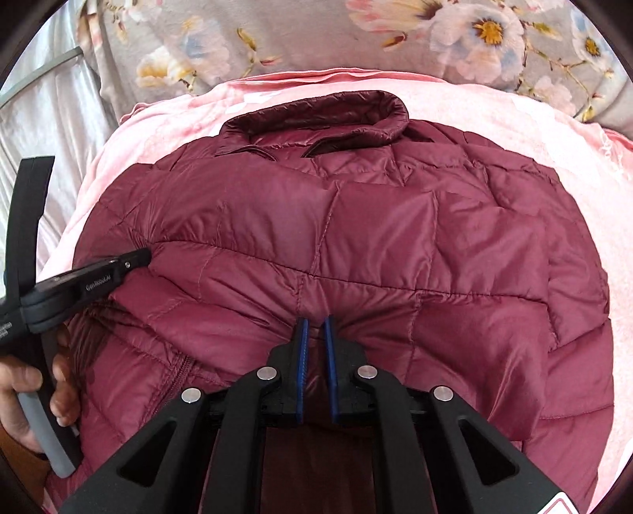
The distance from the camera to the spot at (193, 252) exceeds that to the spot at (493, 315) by 56 mm.
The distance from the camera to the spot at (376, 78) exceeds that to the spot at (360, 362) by 279 mm.
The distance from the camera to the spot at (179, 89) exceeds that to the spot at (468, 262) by 337 mm.
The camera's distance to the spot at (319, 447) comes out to 86 mm.
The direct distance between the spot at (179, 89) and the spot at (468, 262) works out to 706 mm.
